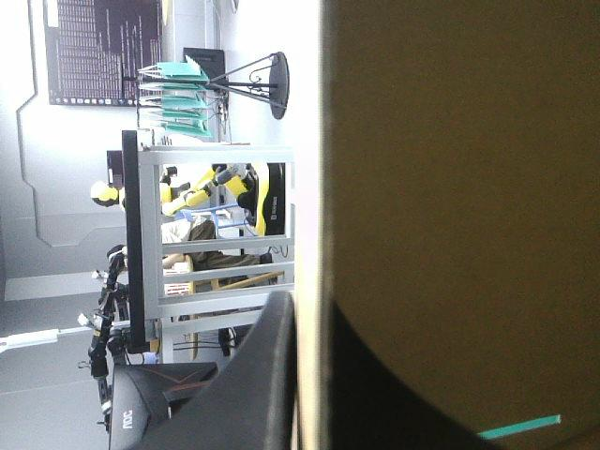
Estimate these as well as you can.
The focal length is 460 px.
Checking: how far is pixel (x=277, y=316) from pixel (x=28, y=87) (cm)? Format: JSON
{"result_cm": 473.8}

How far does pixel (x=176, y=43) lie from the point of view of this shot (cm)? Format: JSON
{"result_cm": 440.2}

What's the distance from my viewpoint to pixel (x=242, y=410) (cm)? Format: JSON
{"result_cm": 6.7}

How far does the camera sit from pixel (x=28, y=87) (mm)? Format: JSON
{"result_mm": 4094}

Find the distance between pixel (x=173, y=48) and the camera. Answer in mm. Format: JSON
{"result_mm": 4390}

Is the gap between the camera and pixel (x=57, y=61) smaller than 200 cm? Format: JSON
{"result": false}

